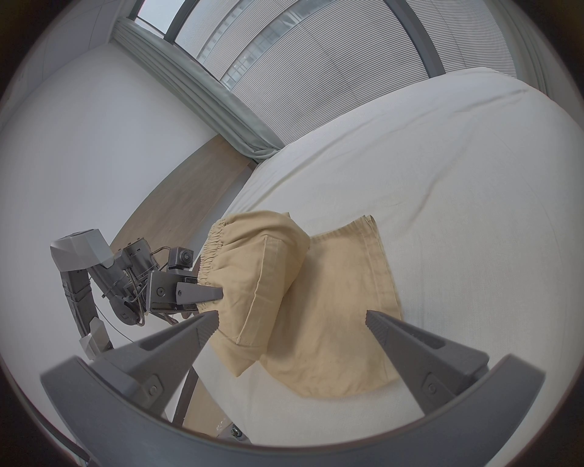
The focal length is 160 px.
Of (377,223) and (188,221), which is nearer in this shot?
(377,223)

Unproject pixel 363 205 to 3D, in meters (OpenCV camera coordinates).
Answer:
(0.146, -0.057, 0.295)

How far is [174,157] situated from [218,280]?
1269mm

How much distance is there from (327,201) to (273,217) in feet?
0.77

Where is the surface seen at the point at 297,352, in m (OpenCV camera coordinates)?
(0.011, 0.179, 0.205)

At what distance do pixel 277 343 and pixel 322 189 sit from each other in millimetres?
384

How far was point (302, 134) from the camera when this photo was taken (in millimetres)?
1188

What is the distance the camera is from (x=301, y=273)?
298mm

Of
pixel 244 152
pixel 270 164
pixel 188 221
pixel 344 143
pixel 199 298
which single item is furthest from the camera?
pixel 244 152

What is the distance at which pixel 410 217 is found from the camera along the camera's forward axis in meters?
0.21

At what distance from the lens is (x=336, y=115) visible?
0.99m

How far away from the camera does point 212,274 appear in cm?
16.4

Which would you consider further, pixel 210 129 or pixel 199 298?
pixel 210 129

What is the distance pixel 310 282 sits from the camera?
27.4 centimetres

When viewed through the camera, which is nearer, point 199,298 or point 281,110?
point 199,298

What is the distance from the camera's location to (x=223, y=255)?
0.17m

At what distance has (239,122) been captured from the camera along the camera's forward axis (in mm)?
1085

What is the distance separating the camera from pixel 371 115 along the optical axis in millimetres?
551

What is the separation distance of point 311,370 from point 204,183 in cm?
123.5

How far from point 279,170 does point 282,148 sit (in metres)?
0.62

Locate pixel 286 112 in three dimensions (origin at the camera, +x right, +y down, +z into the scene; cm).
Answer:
(-3.4, -97.4, 106.8)

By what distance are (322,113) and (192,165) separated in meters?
1.05

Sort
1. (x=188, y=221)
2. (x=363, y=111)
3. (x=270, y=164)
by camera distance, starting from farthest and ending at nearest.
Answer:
1. (x=270, y=164)
2. (x=188, y=221)
3. (x=363, y=111)
